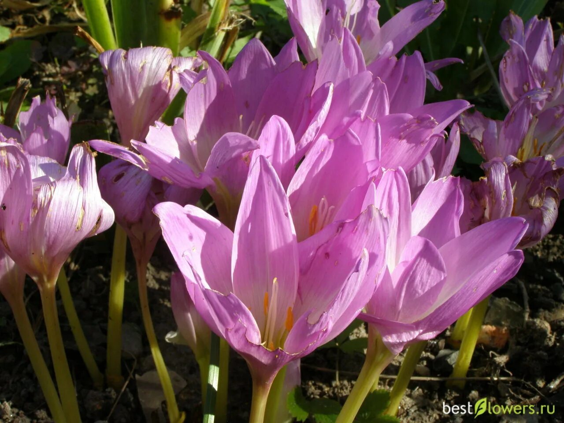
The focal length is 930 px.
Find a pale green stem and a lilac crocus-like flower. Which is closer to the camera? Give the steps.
Pale green stem: pixel (116, 310), depth ≈ 41.5 cm
Lilac crocus-like flower: pixel (275, 272), depth ≈ 32.8 cm
Depths: 32.8 < 41.5
Closer: lilac crocus-like flower
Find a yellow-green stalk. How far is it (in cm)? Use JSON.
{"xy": [78, 330], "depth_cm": 42.0}
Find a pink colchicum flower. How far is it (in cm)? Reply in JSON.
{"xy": [232, 123], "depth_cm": 36.7}
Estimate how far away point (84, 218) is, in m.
0.333
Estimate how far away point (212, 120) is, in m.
0.362
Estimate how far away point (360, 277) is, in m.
0.298
